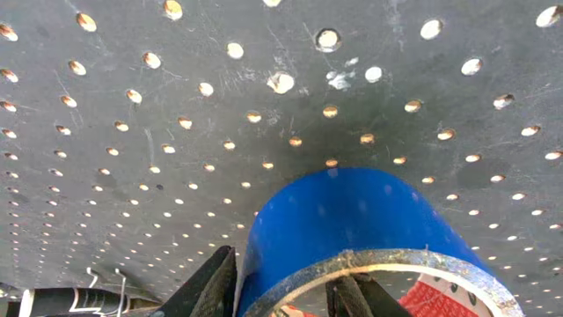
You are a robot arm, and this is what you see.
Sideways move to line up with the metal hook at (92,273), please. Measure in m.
Left: 0.169 m
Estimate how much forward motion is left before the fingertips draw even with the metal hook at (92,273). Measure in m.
~0.100 m
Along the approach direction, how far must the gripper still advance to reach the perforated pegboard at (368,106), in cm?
~1.6 cm
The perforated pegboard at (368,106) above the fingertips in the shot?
Yes
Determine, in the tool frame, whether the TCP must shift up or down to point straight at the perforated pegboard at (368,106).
Up
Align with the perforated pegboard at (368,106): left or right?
Right
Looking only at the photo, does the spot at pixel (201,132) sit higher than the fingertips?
Yes
